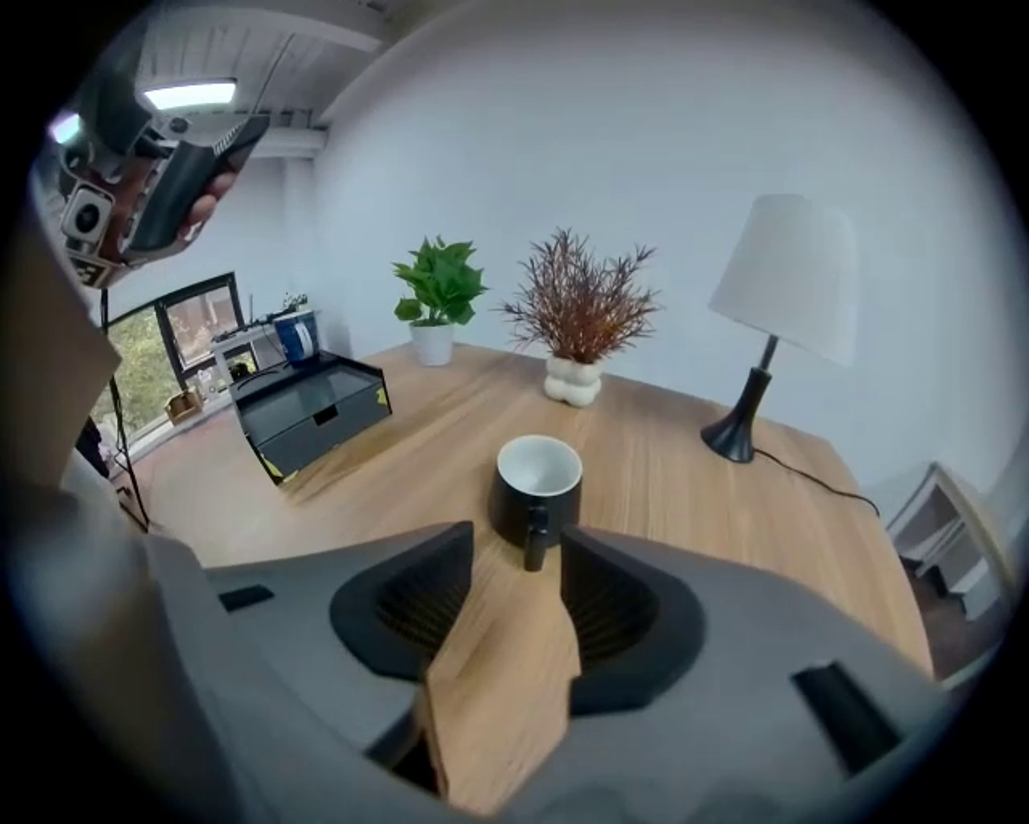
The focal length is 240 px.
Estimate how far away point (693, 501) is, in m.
0.232
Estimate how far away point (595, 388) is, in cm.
39.2
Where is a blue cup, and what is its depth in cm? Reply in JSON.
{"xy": [298, 333], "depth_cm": 31.4}
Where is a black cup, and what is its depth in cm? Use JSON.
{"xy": [526, 467], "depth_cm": 23.2}
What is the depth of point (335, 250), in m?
1.630
